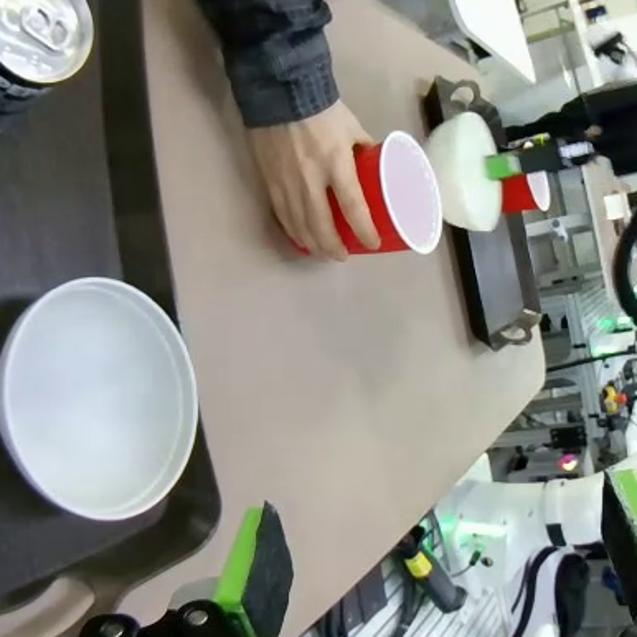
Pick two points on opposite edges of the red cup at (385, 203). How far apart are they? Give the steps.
Physical size ≈ 8.5 cm
Opposite edges: (385, 139), (385, 251)
Size in the image = 251 − 139 = 112 px
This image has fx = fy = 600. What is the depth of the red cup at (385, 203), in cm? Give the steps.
Distance = focal length × physical size / size in the image = 600 × 8.5 / 112 = 45.5 cm
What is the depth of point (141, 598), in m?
0.309
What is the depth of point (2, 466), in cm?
24.3
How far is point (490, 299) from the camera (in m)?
0.871
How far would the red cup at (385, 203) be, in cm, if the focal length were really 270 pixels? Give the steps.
Distance = focal length × physical size / size in the image = 270 × 8.5 / 112 = 20.5 cm
